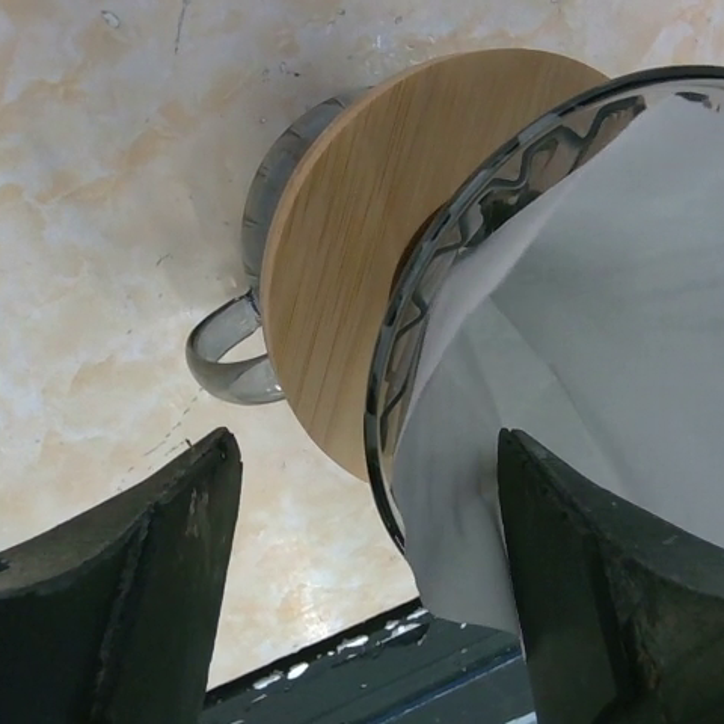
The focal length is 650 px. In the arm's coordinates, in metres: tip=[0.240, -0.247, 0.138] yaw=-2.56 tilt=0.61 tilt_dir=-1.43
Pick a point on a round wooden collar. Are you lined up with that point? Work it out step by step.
Round wooden collar: at (398, 151)
Spot straight below the gripper: (343, 411)
Error right in the picture ~ 0.013 m
Error up in the picture ~ 0.065 m
Picture right, in the arm's axes = (cos(yaw), sin(yaw)) = (cos(-2.56), sin(-2.56)) = (-0.836, -0.549)
Picture up, in the arm's axes = (-sin(yaw), cos(yaw)) = (0.549, -0.836)
Move = error right * picture right + error up * picture up = 0.013 * (-0.836, -0.549) + 0.065 * (0.549, -0.836) = (0.025, -0.061) m
Goal = tip + move = (0.240, -0.247) + (0.025, -0.061) = (0.265, -0.308) m
Length of the move = sqrt(0.025**2 + (-0.061)**2) = 0.066 m
Lined up (within 0.02 m)? 0.066 >= 0.02, so no
